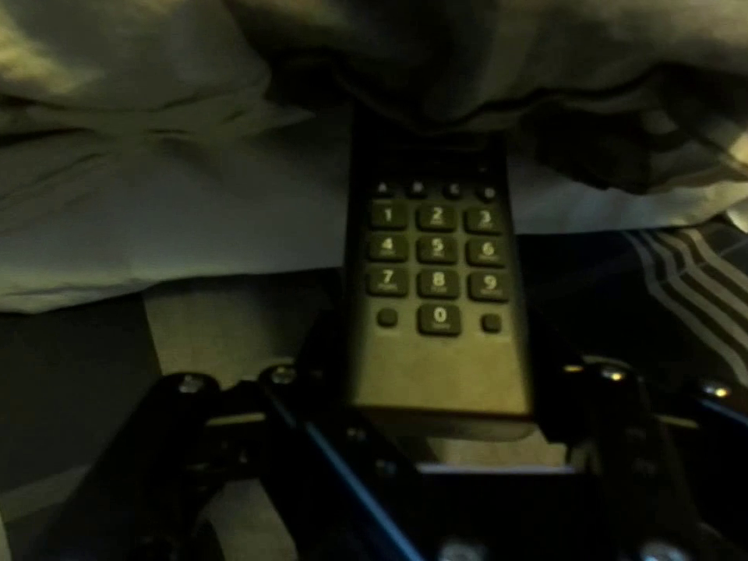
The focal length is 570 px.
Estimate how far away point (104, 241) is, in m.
0.22
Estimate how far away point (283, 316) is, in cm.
23.2
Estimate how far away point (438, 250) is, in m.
0.14
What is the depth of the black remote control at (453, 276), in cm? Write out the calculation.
True span ~ 4.2 cm
Edges: (346, 276), (520, 276)
Apparent span = 520 - 346 = 174 px
Distance = focal length * true span / apparent span = 570 * 4.2 / 174 = 13.8 cm
